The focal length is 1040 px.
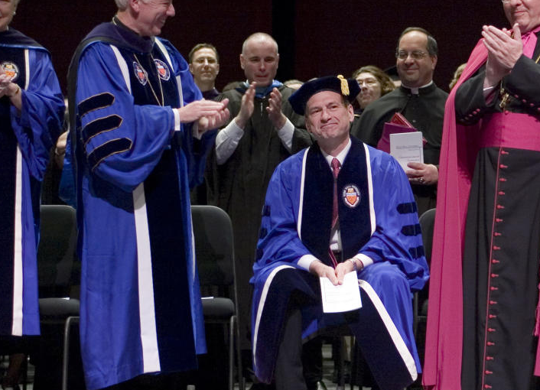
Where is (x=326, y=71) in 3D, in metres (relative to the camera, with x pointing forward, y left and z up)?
(9.71, -0.53, 1.15)

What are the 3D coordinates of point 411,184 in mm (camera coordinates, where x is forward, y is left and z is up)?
(5982, -813, 59)

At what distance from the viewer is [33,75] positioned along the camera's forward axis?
189 inches

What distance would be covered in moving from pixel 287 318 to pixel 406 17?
5.64m

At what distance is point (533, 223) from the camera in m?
4.73

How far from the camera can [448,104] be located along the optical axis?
4941 millimetres

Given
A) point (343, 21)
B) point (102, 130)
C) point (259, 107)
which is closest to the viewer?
point (102, 130)

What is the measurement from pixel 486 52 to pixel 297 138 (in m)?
1.39

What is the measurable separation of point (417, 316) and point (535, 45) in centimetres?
142

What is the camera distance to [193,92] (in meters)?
5.07

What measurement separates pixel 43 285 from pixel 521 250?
241 centimetres

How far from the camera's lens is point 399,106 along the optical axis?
6358 millimetres

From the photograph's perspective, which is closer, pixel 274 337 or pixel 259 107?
pixel 274 337

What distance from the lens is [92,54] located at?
4622mm

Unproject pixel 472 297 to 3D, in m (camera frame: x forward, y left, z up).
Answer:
(4.82, -0.93, -0.47)

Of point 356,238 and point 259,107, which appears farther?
point 259,107

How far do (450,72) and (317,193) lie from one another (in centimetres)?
508

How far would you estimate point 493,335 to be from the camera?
4.71 meters

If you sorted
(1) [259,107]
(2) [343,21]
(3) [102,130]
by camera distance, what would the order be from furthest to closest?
(2) [343,21], (1) [259,107], (3) [102,130]

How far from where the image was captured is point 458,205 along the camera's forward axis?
4.90m

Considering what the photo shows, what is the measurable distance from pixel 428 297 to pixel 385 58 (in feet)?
16.9

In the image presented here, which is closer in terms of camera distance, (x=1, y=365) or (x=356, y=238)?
(x=356, y=238)

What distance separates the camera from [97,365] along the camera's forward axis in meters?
4.53
